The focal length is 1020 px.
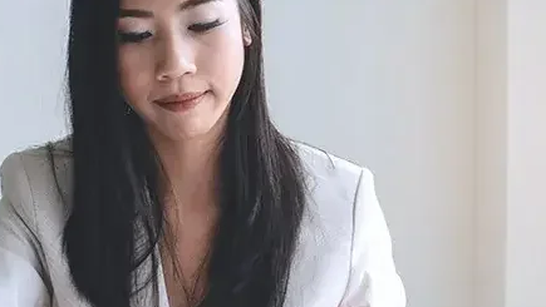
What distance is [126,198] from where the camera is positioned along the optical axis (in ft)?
3.97

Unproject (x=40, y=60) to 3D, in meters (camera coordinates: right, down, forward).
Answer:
(-0.47, -0.19, 2.09)

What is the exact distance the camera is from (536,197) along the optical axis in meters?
2.13

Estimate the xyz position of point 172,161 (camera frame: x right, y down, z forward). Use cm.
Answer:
(-12, 1, 126)

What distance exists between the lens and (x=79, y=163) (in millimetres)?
1234

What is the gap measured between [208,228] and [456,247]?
3.79ft

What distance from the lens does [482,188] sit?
88.2 inches

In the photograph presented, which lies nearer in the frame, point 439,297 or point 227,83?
point 227,83

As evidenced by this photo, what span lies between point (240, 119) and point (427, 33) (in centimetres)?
107

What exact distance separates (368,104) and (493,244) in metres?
0.41

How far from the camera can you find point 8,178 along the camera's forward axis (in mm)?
1245

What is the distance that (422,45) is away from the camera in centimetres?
223

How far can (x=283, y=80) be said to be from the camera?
7.16ft

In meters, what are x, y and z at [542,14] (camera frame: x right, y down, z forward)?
(0.56, -0.29, 2.09)

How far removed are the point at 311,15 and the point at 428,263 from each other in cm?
62

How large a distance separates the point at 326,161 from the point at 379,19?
36.7 inches

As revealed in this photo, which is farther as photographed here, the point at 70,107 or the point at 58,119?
the point at 58,119

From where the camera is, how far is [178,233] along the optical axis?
1.24 metres

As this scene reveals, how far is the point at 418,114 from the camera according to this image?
7.36ft

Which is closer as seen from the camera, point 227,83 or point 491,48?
point 227,83

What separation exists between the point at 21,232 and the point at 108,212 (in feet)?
0.33
